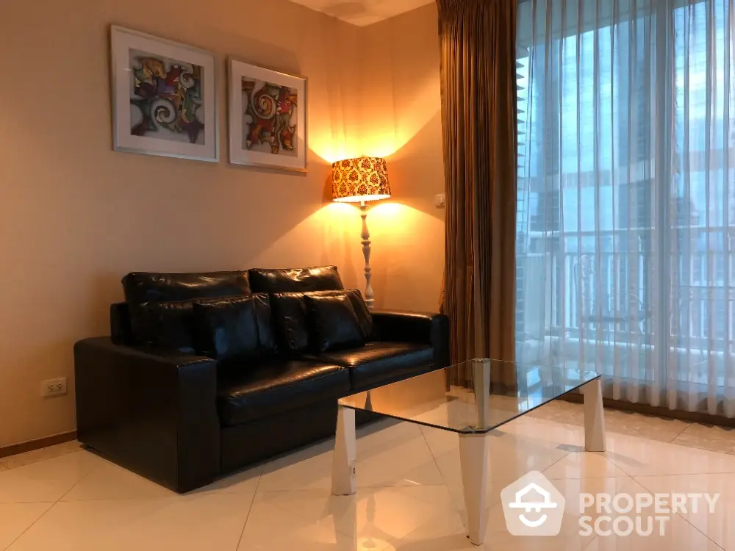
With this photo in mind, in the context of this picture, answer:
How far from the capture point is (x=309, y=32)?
14.3ft

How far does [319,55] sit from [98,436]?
3.09 meters

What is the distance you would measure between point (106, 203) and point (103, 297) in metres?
0.53

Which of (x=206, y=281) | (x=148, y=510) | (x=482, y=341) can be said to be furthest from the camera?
(x=482, y=341)

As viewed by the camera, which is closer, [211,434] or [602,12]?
[211,434]

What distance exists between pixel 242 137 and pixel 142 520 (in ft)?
8.27

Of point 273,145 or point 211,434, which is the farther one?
point 273,145

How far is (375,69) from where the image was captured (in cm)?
471

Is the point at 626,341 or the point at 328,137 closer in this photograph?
the point at 626,341

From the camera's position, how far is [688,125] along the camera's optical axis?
318 centimetres

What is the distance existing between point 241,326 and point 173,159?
3.92 ft

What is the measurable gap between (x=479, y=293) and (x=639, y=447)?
1434 mm

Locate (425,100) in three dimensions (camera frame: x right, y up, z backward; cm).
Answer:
(44, 133, -443)

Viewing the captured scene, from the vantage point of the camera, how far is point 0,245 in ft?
9.41

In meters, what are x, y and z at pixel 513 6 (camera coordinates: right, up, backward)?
(0.95, 1.75, -3.80)

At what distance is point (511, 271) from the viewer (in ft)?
12.7

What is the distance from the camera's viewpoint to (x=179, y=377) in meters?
2.32

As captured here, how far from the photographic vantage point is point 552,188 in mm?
3734

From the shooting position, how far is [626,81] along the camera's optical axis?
3.40 meters

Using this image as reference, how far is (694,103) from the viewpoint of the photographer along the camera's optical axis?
125 inches

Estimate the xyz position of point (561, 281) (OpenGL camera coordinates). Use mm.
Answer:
(1221, -39, -3684)

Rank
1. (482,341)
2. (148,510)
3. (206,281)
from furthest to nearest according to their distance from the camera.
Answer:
(482,341)
(206,281)
(148,510)

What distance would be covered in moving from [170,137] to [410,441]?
7.37ft
